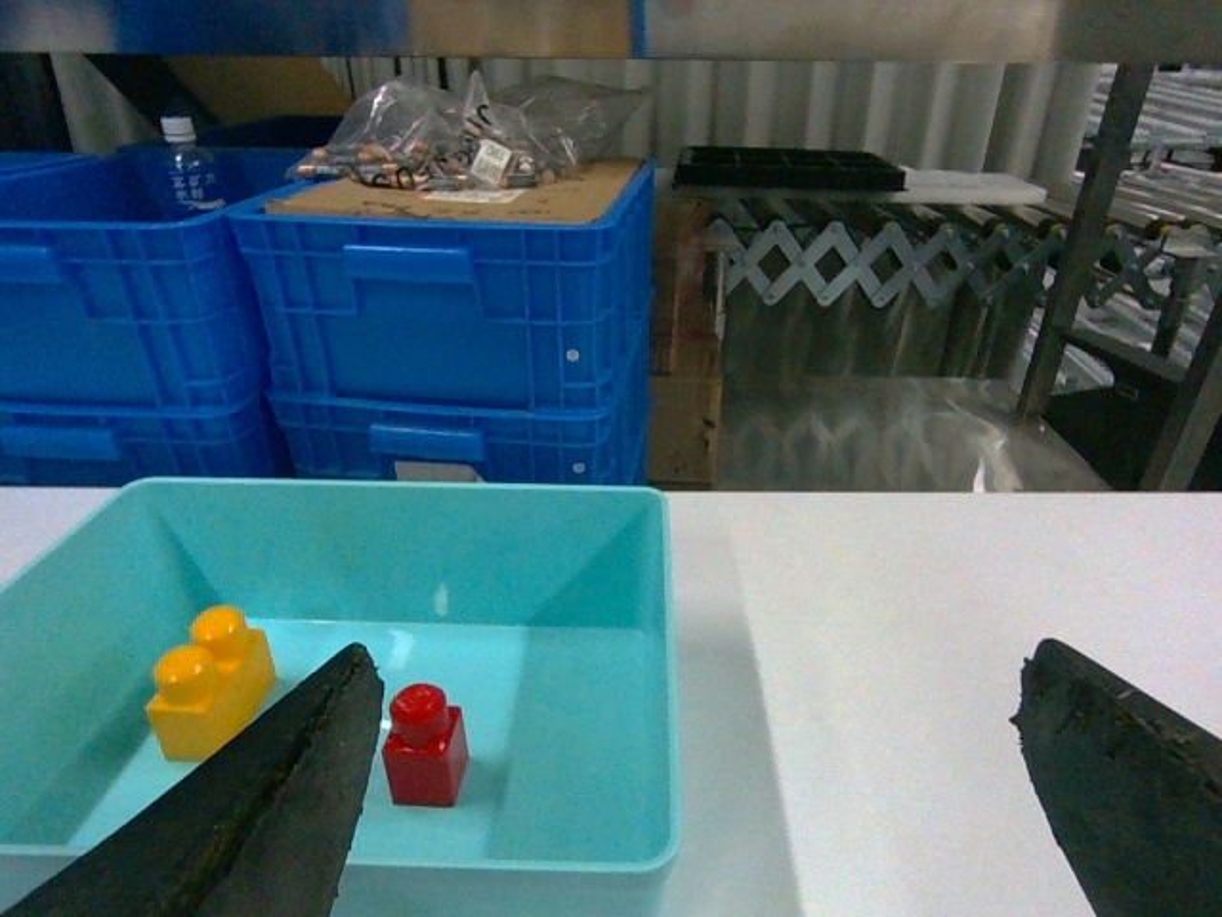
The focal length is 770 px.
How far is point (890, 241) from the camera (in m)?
1.477
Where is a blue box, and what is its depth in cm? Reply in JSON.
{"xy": [575, 633], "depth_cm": 48.0}
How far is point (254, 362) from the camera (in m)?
0.685
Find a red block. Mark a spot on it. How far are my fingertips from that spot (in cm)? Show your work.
Where the fingertips would meet: at (690, 651), depth ≈ 10.1 cm
Red block: at (424, 747), depth ≈ 35.3 cm
Forward = object depth − fingertip depth = 35.3 − 10.1 = 25.2 cm
Right of the fingertips ≈ -10.0 cm
Down from the fingertips ≈ 10.2 cm
Total distance = √(forward² + right² + down²) = √(25.2² + (-10.0)² + 10.2²) = 29.0 cm
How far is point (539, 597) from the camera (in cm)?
47.6
